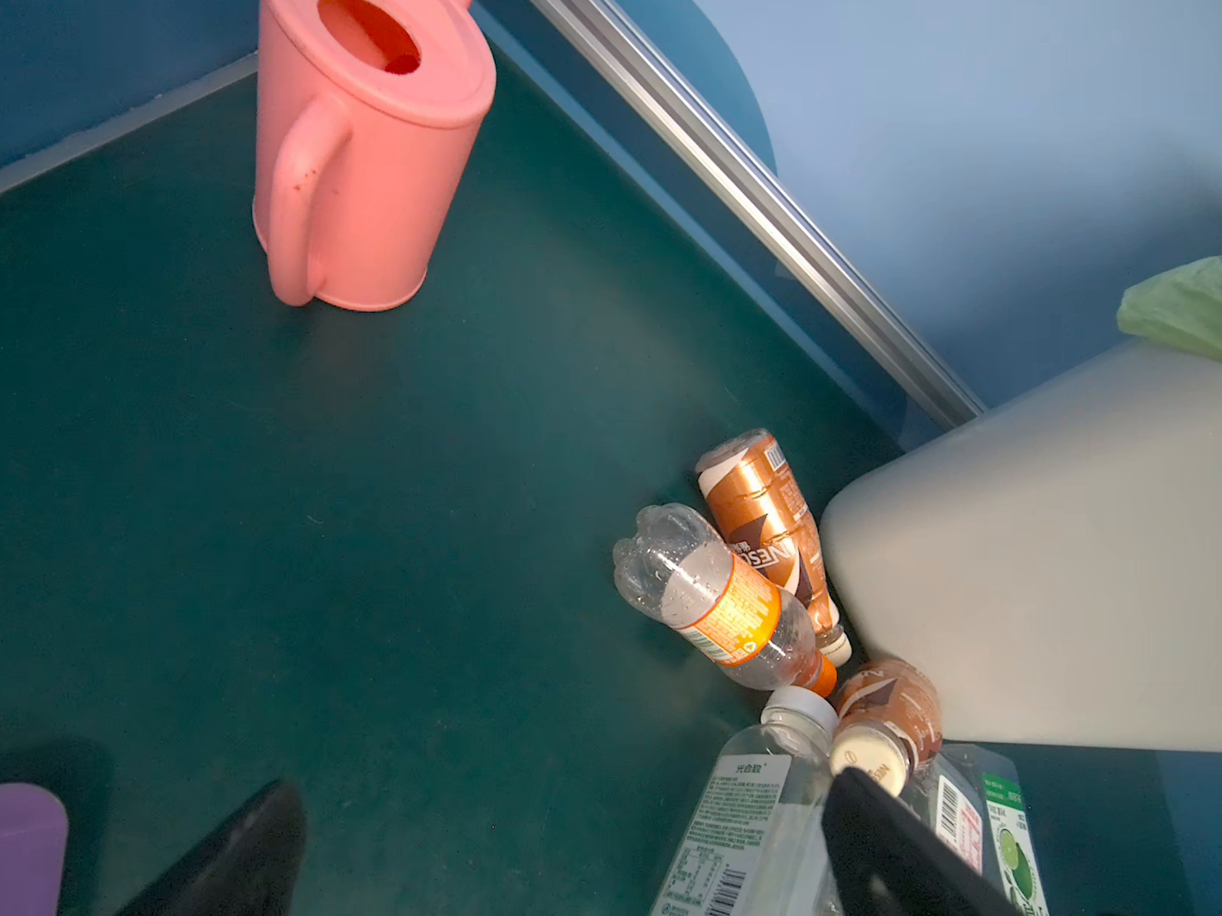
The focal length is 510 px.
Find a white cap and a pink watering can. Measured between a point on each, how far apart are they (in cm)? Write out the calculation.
White cap: pixel (864, 748), depth ≈ 25.2 cm
Pink watering can: pixel (377, 75), depth ≈ 19.3 cm
Difference across the image ≈ 34.1 cm
Depth difference = 25.2 − 19.3 = 5.9 cm
Distance = √(difference across the image² + depth difference²) = √(34.1² + 5.9²) = 34.6 cm
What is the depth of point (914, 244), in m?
0.438
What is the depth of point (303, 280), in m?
0.237
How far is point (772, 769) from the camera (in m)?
0.272
